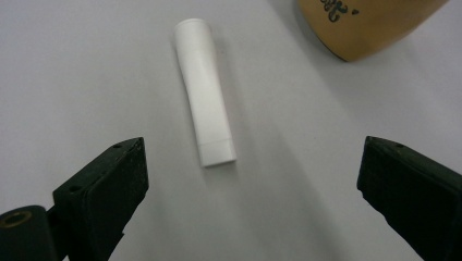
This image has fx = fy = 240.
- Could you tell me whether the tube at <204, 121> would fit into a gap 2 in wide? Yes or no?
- yes
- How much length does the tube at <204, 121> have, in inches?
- around 3.7 in
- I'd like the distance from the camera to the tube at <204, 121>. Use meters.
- around 0.143 m
